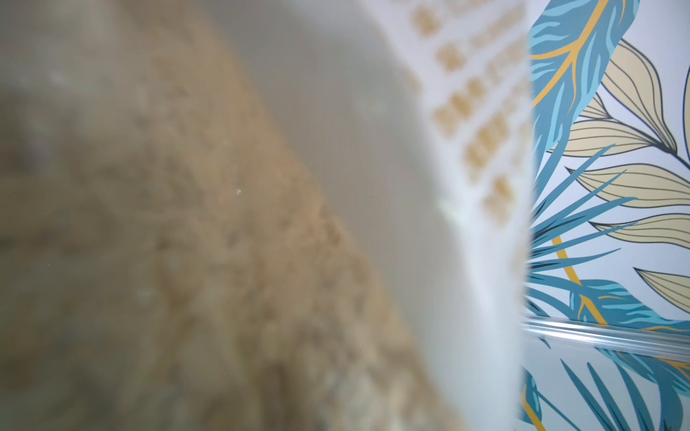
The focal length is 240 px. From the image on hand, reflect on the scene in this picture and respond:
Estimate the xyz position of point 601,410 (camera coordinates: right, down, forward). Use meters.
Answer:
(0.471, 0.332, 0.434)

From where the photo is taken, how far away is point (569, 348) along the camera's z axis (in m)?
0.55

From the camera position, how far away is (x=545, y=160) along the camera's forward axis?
1.548 ft

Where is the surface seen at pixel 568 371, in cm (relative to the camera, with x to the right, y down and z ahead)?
(48.0, 31.2, 50.6)

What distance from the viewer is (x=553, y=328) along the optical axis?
58.7 cm

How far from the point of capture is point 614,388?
1.513 ft

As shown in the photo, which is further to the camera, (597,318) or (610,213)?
(597,318)

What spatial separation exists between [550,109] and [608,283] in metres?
0.40

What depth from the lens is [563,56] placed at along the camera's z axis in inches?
15.97

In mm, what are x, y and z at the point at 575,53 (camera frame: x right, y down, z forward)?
(393, -247, 401)

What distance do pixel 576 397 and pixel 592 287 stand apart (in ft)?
0.75

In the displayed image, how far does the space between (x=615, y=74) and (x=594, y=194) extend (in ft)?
0.65

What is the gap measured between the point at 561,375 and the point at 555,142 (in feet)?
1.46

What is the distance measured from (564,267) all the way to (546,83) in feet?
1.25

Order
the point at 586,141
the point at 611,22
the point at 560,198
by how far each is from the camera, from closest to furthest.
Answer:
the point at 611,22, the point at 586,141, the point at 560,198

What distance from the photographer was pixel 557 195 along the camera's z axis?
19.37 inches

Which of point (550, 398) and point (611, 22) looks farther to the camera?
point (550, 398)

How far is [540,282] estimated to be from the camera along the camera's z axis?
580 millimetres

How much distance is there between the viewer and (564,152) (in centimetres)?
46.0

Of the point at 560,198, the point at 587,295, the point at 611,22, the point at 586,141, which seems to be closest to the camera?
the point at 611,22

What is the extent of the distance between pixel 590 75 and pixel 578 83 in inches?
0.70

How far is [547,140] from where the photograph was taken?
458 millimetres

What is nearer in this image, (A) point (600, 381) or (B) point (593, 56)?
(B) point (593, 56)
